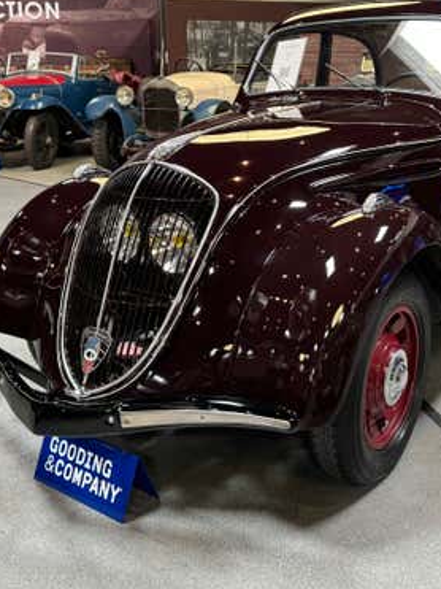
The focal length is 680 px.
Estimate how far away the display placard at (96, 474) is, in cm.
195.3
